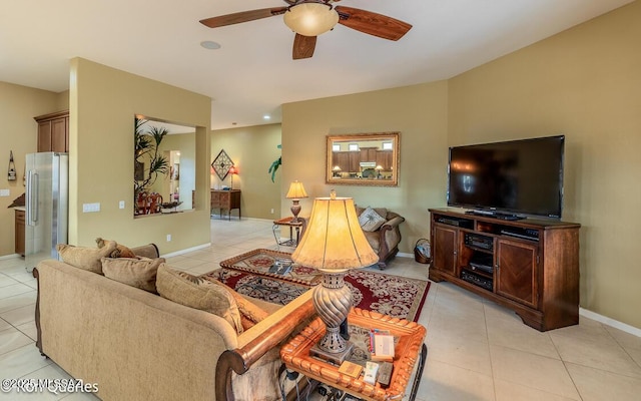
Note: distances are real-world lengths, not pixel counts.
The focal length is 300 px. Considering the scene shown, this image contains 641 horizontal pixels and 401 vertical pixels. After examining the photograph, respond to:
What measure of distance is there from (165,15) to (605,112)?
434 centimetres

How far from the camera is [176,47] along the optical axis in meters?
3.54

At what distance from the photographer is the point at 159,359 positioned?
1399 mm

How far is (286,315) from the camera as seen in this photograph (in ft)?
5.09

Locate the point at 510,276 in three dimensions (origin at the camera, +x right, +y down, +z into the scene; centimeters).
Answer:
(191, 76, 298)

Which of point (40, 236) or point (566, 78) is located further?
point (40, 236)

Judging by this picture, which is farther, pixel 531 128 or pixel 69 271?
pixel 531 128

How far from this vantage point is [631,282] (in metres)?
2.70

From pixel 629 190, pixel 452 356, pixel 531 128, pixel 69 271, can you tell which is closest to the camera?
pixel 69 271

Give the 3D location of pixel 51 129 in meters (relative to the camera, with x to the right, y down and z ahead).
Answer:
(-4.42, -1.16, 4.86)

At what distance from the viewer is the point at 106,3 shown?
268 centimetres

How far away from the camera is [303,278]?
134 inches

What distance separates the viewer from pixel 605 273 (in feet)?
9.41

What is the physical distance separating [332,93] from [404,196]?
7.62 feet

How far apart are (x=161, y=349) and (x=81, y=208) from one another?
3.52 meters

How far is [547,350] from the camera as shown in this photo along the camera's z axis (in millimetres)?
2385

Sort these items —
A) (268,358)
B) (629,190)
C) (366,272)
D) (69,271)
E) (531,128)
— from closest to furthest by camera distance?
(268,358) < (69,271) < (629,190) < (531,128) < (366,272)

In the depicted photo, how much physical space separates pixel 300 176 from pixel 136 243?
313cm

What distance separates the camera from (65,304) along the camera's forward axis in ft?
6.23

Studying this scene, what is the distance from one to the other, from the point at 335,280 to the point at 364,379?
1.37ft

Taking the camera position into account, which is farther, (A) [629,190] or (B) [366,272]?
(B) [366,272]

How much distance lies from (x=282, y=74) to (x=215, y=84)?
1.26 meters

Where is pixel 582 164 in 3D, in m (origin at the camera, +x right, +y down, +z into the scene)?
(2.67, -0.36, 3.02)
